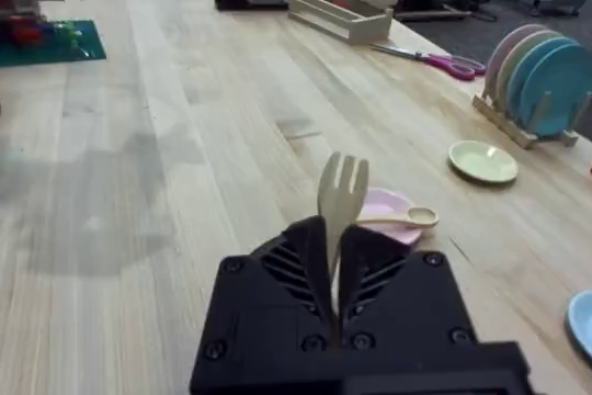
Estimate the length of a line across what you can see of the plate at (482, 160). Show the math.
Real size ≈ 7.7 cm
Edges: (450, 150), (516, 173)
Size in the image = √((516 - 450)² + (173 - 150)²) = 70 px
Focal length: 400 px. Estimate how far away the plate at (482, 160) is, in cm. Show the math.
Depth = focal length · real size / size in the image = 400 · 7.7 / 70 = 44.0 cm
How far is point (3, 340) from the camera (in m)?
0.249
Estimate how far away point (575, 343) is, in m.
0.294
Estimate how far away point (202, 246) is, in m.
0.326
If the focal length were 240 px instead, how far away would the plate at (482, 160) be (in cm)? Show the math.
Depth = focal length · real size / size in the image = 240 · 7.7 / 70 = 26.4 cm
